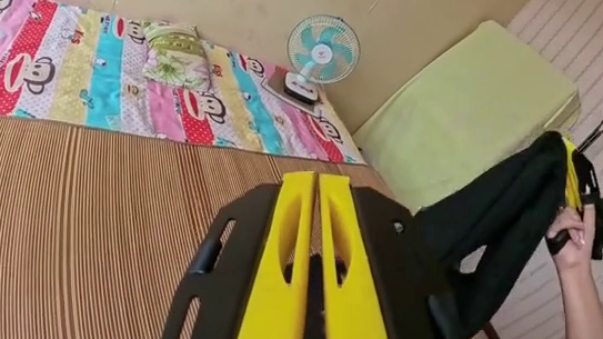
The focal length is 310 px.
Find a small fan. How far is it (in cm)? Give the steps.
Position in the image: (322, 50)
Edges: (289, 56), (354, 65)
Span in pixels = sqrt((354 - 289)^2 + (65 - 56)^2) = 66 px
Physical span: about 28.6 cm
Depth = focal length * physical span / span in pixels = 310 * 28.6 / 66 = 134.3 cm
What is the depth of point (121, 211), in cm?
54.4
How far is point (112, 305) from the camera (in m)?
0.42
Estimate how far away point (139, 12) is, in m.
0.99
